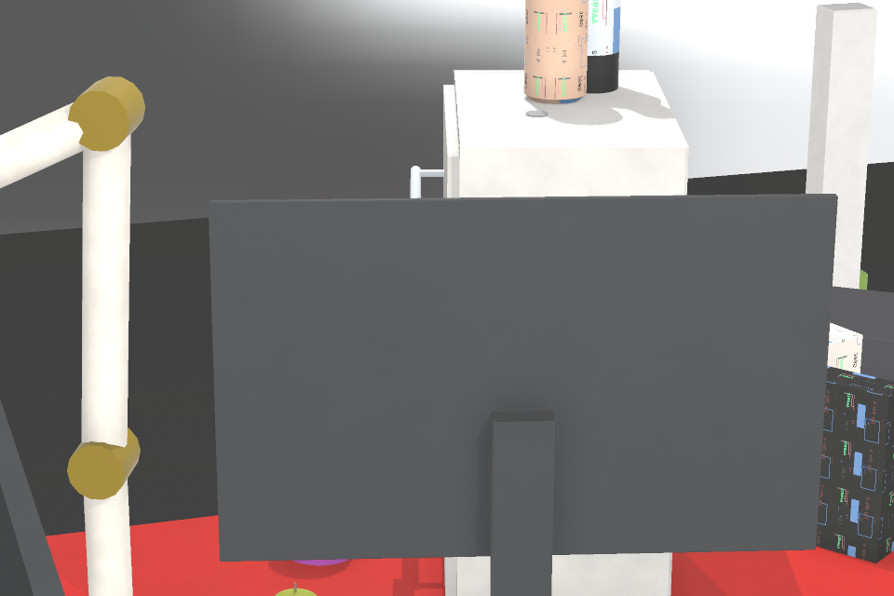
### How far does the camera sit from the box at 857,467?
2.30 meters from the camera.

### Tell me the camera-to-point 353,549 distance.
Its depth is about 2.01 meters.

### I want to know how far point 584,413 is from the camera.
It's roughly 1.98 meters from the lens.

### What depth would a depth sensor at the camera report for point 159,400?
It's 5.35 meters away.

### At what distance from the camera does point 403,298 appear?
About 1.93 meters from the camera.

